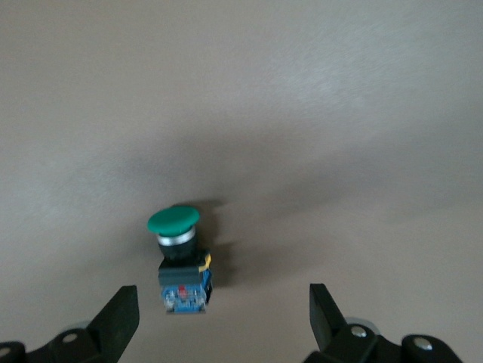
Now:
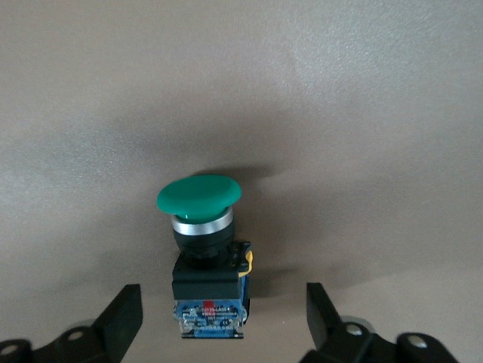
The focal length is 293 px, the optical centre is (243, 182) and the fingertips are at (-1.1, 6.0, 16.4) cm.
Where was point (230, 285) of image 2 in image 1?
[195, 276]
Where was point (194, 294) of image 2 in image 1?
[172, 283]
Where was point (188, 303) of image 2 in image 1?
[169, 288]
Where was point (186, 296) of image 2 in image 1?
[168, 283]
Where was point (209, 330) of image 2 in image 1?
[183, 308]
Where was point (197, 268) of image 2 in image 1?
[174, 266]
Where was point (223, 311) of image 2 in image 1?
[191, 293]
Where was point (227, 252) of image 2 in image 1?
[192, 255]
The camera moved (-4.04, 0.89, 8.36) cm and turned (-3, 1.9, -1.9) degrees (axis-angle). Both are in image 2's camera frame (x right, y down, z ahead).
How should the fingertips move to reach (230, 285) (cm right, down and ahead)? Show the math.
Match in image 1: (195, 276)
Lens distortion: small
With the camera's turn undone = (195, 276) rotated by (3, -1.9, 1.9) degrees = (183, 258)
Shift in x = 183 - 230 = -47 px
Pixels from centre = 183 - 243 = -60 px
Depth = (focal length · move right - pixels from centre · move ahead) / shift = (293 · (-4.04) - (-60) · 8.36) / (-47) = (-1183.72 - (-501.6)) / (-47) = -682.12 / (-47) = 14.5 cm
Right of the camera = (x - centre x) · depth / focal length = (230 - 243) · 14.5 / 293 = -0.6 cm
Down from the camera = (y - centre y) · depth / focal length = (285 - 182) · 14.5 / 293 = 5.1 cm
Offset = (right, down, depth) - fingertips = (-0.6, 5.1, 14.5) - (-1.1, 6.0, 16.4) = (0.5, -0.9, -1.9) cm
Between the fingers? maybe
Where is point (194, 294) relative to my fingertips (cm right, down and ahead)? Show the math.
Match in image 1: (172, 283)
Lens distortion: small
With the camera's turn undone = (172, 283) rotated by (3, -1.9, 1.9) degrees = (160, 264)
Shift in x = 160 - 194 = -34 px
Pixels from centre = 160 - 243 = -83 px
Depth = (focal length · move right - pixels from centre · move ahead) / shift = (293 · (-4.04) - (-83) · 8.36) / (-34) = (-1183.72 - (-693.88)) / (-34) = -489.84 / (-34) = 14.4 cm
Right of the camera = (x - centre x) · depth / focal length = (194 - 243) · 14.4 / 293 = -2.4 cm
Down from the camera = (y - centre y) · depth / focal length = (294 - 182) · 14.4 / 293 = 5.5 cm
Offset = (right, down, depth) - fingertips = (-2.4, 5.5, 14.4) - (-1.1, 6.0, 16.4) = (-1.3, -0.5, -2.0) cm
Between the fingers? yes
